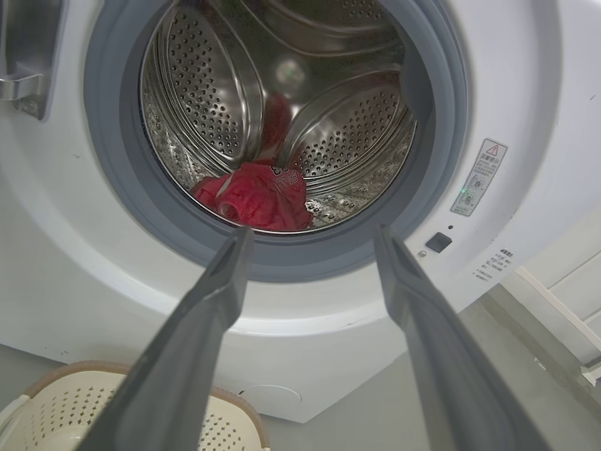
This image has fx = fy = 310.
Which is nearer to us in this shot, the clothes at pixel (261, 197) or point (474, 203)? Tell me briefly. Should be point (474, 203).
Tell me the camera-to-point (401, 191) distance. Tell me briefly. Looks like 34.2 cm.
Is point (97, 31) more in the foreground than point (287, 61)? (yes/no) yes
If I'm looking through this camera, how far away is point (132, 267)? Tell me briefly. Estimated at 37.0 cm.
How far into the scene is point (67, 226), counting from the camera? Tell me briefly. Approximately 33.2 cm.
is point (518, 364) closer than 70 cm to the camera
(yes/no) no
